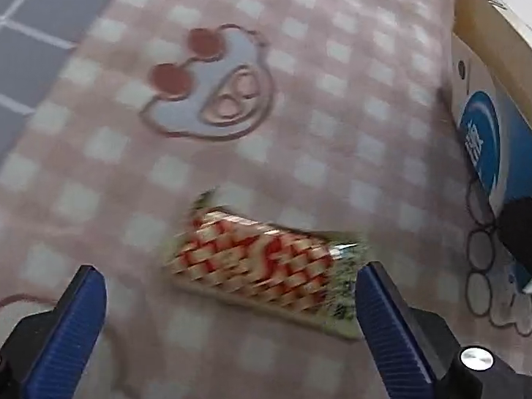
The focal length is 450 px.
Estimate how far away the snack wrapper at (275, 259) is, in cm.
14.3
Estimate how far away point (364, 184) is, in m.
0.177
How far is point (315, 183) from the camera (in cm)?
17.1
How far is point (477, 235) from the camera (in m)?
0.182
